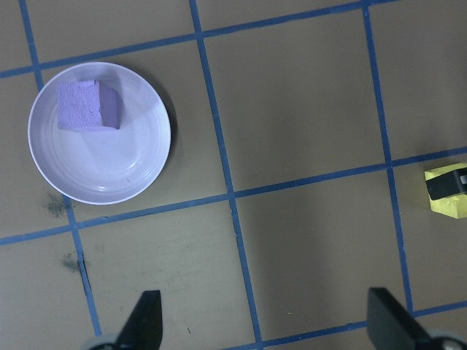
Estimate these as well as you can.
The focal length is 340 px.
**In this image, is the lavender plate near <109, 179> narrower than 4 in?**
no

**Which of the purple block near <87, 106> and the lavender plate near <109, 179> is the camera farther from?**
lavender plate

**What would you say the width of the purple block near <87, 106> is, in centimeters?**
8.1

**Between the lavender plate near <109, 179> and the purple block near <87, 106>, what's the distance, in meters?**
0.116

